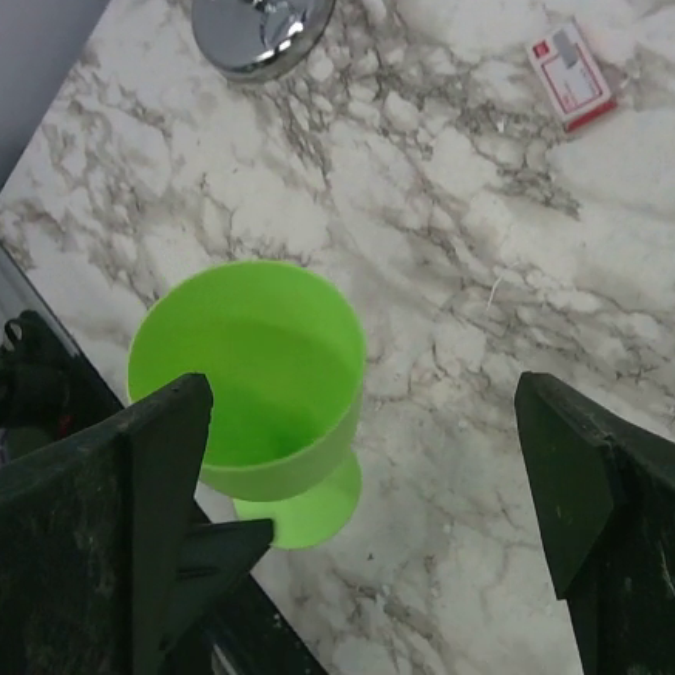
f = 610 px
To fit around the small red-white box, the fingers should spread 3.5 centimetres.
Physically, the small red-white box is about 6.8 centimetres in length.
